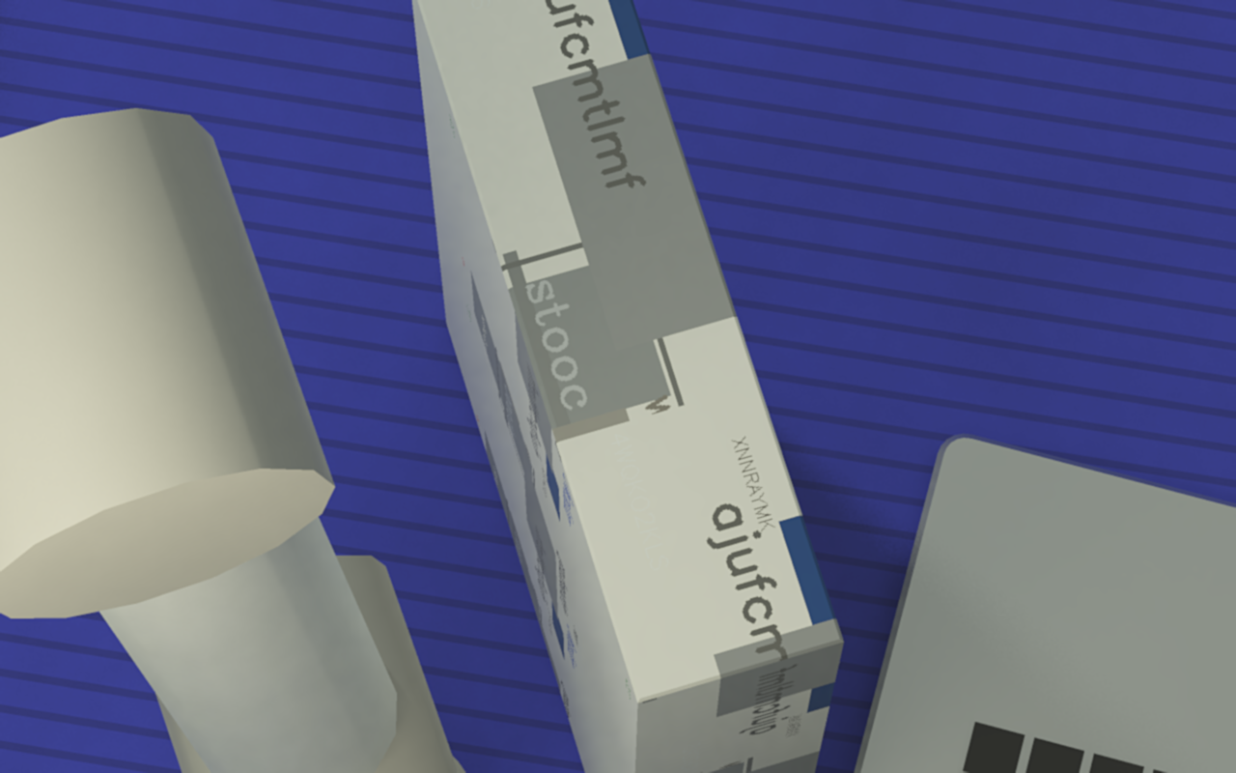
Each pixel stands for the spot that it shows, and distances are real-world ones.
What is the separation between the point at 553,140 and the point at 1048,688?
33.0 cm

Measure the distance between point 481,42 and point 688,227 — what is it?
7.3cm

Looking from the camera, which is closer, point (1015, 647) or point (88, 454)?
point (88, 454)

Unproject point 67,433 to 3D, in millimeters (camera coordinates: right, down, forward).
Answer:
(-101, 9, 807)

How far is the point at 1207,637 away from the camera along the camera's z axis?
1.382m

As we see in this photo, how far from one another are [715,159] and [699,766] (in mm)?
313

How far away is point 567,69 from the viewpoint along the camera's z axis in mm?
1135

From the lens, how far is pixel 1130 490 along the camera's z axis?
1396 millimetres

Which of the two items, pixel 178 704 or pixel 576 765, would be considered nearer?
pixel 178 704

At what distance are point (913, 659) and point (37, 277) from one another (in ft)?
1.996

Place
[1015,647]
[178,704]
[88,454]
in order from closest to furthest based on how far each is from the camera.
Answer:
1. [88,454]
2. [178,704]
3. [1015,647]

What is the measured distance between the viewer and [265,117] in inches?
56.86

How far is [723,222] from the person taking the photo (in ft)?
4.706

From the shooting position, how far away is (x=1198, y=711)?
1375 mm

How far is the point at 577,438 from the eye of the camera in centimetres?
110.6

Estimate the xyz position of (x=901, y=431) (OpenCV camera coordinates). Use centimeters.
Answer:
(9.1, 1.4, 141.4)

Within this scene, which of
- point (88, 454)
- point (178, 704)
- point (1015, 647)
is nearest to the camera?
point (88, 454)

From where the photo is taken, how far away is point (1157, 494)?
4.579 ft

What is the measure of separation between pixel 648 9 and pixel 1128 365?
7.76 inches

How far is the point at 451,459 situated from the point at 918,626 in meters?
0.159

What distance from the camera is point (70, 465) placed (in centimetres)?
80.6

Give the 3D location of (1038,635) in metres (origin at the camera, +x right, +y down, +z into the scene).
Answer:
(0.132, 0.078, 1.382)
